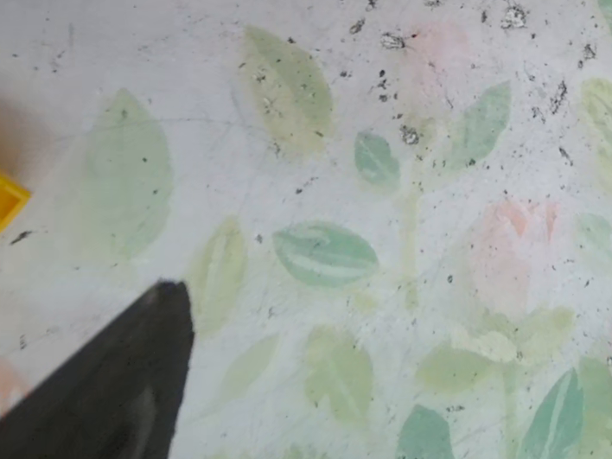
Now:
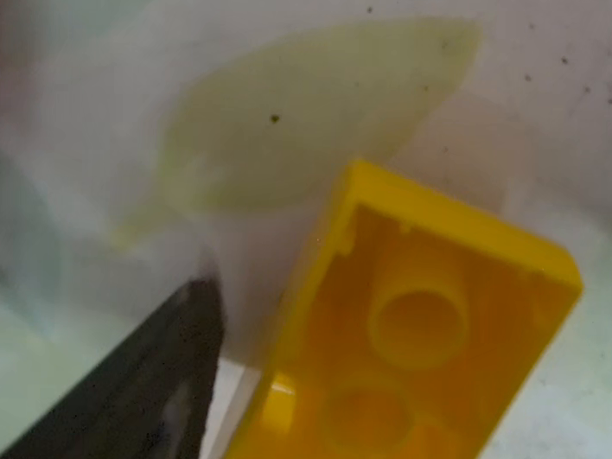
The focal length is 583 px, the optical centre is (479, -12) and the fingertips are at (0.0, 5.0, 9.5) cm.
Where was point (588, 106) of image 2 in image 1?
[40, 77]
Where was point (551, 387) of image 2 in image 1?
[84, 271]
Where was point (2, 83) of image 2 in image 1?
out of view
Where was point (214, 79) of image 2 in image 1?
out of view
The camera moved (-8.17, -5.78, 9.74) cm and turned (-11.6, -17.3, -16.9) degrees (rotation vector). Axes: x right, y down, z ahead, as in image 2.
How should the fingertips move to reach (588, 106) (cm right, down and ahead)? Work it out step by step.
Match in image 1: (40, 77)
Lens distortion: small
Corrected for the turn = (40, 77) rotated by (11.6, 17.3, 16.9) degrees = (277, -134)
Disparity in x = 277 - 588 = -311 px
Pixels from centre = 277 - 479 = -202 px
Depth = (focal length * move right - pixels from centre * move ahead) / disparity = (583 * (-8.17) - (-202) * 9.74) / (-311) = (-4763.11 - (-1967.48)) / (-311) = -2795.63 / (-311) = 9.0 cm
Right of the camera = (x - centre x) * depth / focal length = (588 - 479) * 9.0 / 583 = 1.7 cm
Down from the camera = (y - centre y) * depth / focal length = (106 - (-12)) * 9.0 / 583 = 1.8 cm
From the fingertips = (right, down, depth) - fingertips = (1.7, 1.8, 9.0) - (0.0, 5.0, 9.5) = (1.7, -3.2, -0.5) cm
Between the fingers? no
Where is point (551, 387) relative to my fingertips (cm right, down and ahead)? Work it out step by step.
Match in image 1: (84, 271)
Lens distortion: small
Corrected for the turn = (84, 271) rotated by (11.6, 17.3, 16.9) degrees = (279, 31)
Disparity in y = 31 - 387 = -356 px
Pixels from centre = 31 - (-12) = 43 px
Depth = (focal length * move down - pixels from centre * move ahead) / disparity = (583 * (-5.78) - 43 * 9.74) / (-356) = (-3369.74 - 418.82) / (-356) = -3788.56 / (-356) = 10.6 cm
Right of the camera ~ 1.3 cm
Down from the camera ~ 6.8 cm
From the fingertips = (right, down, depth) - fingertips = (1.3, 6.8, 10.6) - (0.0, 5.0, 9.5) = (1.3, 1.8, 1.1) cm
Between the fingers? no
